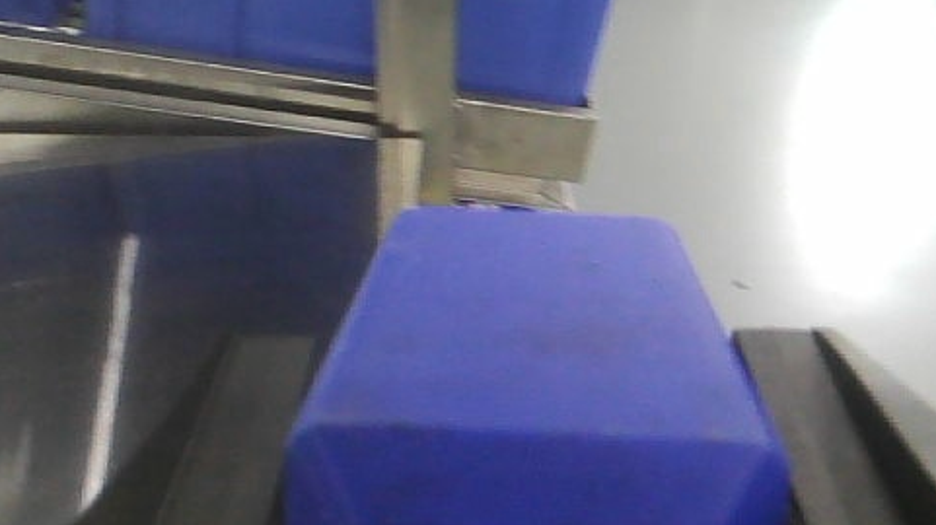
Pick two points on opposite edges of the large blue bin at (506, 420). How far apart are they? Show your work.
True size ≈ 4.0 cm
Edge pixels: (298, 420), (767, 420)
Apparent size = 767 - 298 = 469 px
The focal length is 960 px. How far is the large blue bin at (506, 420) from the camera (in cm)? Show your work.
Distance from the camera = focal length · true size / apparent size = 960 · 4.0 / 469 = 8.2 cm
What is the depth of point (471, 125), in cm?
80.6
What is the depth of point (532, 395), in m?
0.085
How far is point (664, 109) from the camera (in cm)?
265.7
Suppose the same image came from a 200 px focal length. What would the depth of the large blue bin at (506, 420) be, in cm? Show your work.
Distance from the camera = focal length · true size / apparent size = 200 · 4.0 / 469 = 1.7 cm
